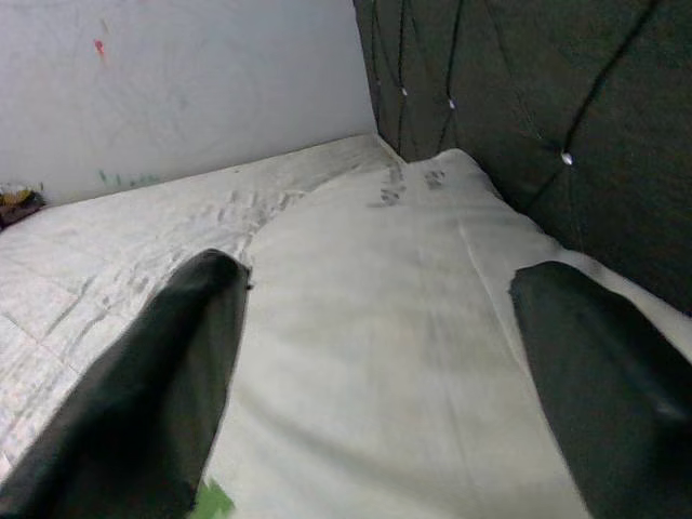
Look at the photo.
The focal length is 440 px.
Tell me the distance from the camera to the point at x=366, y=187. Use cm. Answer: I'd say 47 cm.
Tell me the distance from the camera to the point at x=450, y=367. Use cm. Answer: I'd say 21 cm.
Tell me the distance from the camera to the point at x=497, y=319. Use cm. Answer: I'd say 23 cm.
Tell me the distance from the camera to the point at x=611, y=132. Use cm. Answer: I'd say 30 cm.
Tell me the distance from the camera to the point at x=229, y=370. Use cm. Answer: I'd say 9 cm.
